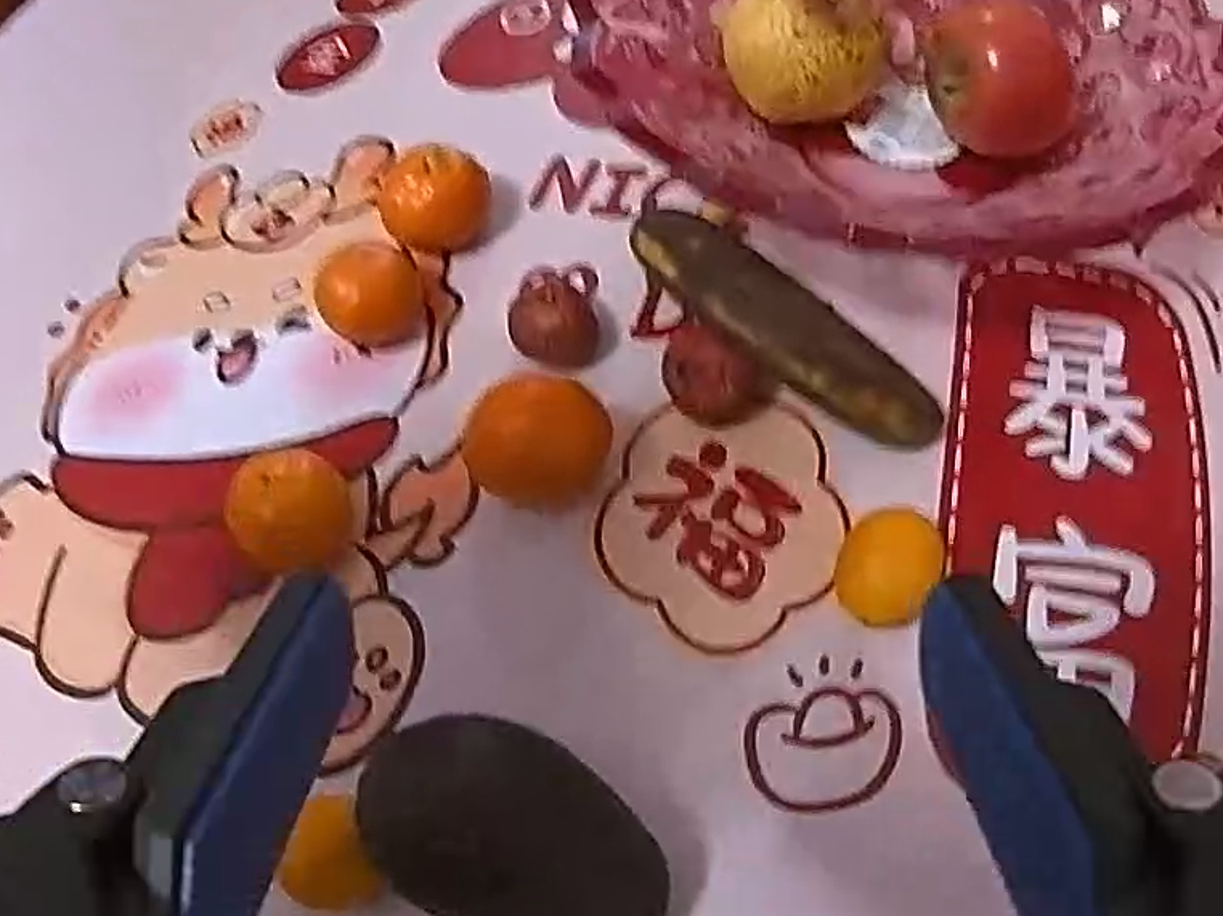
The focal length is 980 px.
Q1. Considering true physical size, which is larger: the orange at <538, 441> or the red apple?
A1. The red apple

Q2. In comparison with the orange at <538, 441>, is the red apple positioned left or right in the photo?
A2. Right

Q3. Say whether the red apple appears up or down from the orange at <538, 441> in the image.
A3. Up

